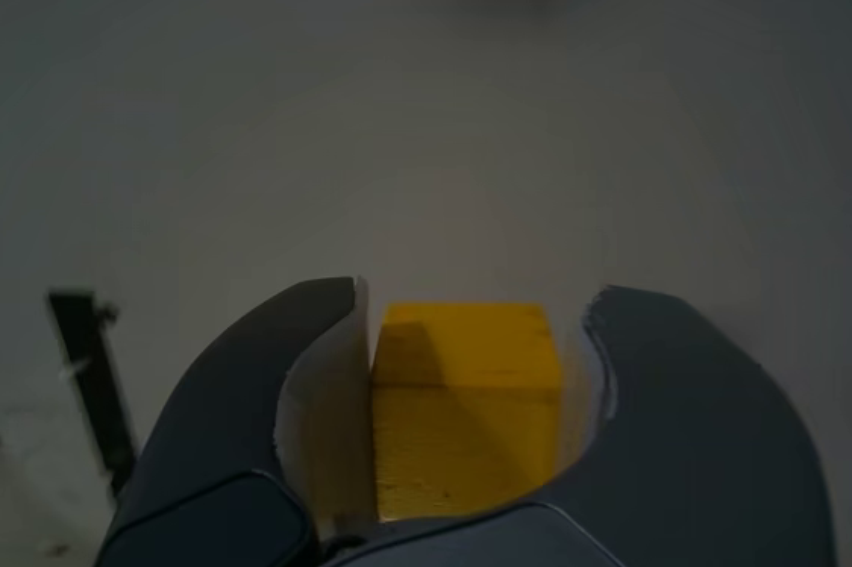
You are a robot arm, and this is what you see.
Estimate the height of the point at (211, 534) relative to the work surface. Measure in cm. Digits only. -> 15.3
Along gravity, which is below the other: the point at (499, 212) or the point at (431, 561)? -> point at (499, 212)
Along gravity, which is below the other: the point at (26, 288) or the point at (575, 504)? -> point at (26, 288)
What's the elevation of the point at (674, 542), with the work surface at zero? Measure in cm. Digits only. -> 15.5
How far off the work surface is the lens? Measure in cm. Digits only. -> 20.1
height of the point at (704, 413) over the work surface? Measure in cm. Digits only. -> 13.7
